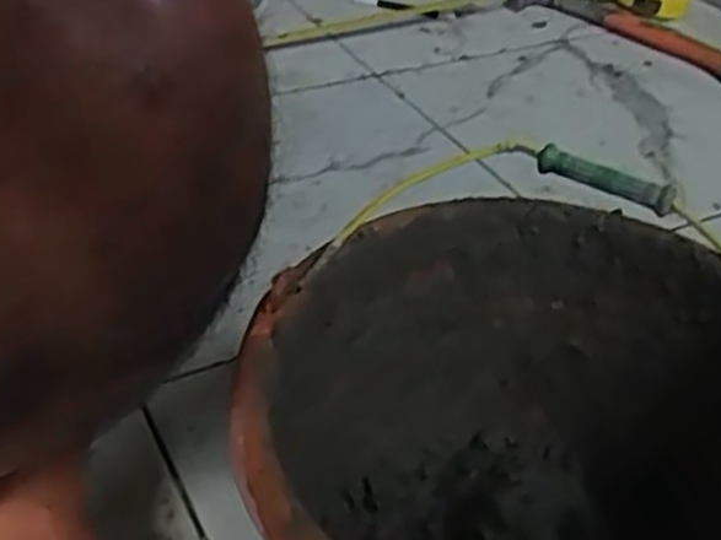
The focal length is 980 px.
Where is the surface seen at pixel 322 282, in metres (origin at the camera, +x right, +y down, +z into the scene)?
(-0.019, 0.006, 0.489)

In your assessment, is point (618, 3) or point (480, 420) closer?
point (480, 420)

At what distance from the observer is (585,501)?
559mm

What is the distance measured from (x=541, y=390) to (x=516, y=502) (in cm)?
7.8

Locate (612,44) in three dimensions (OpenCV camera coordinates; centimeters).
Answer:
(33.5, -30.0, 129.4)

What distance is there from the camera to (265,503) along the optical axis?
0.36 metres

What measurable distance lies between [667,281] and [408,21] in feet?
2.79

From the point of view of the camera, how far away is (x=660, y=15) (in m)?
1.34

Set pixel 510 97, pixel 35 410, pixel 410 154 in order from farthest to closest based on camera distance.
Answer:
pixel 510 97
pixel 410 154
pixel 35 410

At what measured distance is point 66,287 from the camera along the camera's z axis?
0.772ft

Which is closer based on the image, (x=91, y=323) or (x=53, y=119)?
(x=53, y=119)

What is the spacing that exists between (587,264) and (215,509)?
0.27 meters

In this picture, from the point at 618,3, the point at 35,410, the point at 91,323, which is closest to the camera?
the point at 91,323

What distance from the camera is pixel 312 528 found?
13.97 inches

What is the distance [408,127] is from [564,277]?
544 millimetres

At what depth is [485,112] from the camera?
3.581 ft

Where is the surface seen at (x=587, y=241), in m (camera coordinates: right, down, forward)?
(0.126, -0.016, 0.540)

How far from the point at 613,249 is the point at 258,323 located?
0.21 m

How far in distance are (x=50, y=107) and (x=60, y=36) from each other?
0.61 inches

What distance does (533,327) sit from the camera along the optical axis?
1.857 feet

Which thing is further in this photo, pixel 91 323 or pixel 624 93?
pixel 624 93

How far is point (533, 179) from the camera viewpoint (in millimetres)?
936

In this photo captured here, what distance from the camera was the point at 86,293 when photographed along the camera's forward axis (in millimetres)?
237
